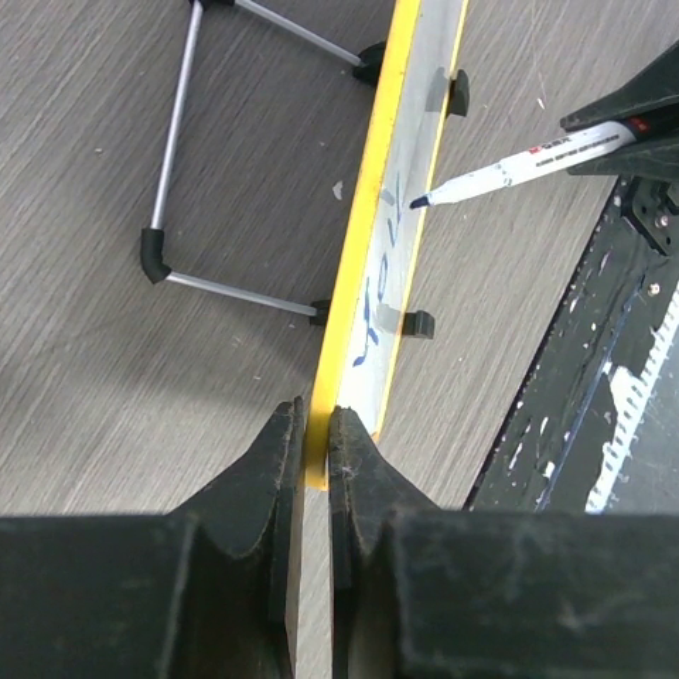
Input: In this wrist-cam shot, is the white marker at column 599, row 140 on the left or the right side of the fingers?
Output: Looks like right.
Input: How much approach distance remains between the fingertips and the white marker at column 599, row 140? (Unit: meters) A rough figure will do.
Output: It's 0.11 m.
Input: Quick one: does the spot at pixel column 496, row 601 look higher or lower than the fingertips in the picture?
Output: The spot at pixel column 496, row 601 is lower in the picture.
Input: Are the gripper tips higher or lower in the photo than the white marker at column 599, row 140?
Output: In the photo, the gripper tips appear lower than the white marker at column 599, row 140.
